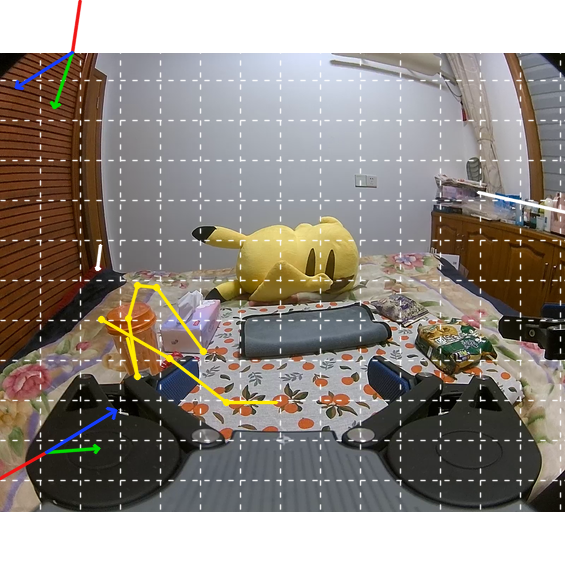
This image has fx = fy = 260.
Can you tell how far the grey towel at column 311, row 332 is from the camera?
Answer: 0.53 m
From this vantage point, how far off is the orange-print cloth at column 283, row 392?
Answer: 0.38 m
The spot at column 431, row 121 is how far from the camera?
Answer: 1.55 m
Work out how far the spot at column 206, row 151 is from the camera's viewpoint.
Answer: 1.57 m
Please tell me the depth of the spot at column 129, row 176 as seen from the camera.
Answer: 1.56 m
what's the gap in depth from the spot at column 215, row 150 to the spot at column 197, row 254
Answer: 0.25 m
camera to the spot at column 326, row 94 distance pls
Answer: 1.48 m
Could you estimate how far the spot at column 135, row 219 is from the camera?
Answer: 1.68 m
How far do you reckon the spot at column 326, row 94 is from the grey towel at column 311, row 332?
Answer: 1.84 m
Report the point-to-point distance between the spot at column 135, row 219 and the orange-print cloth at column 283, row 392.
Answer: 1.87 m
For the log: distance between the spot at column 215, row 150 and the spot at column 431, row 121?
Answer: 1.75 m
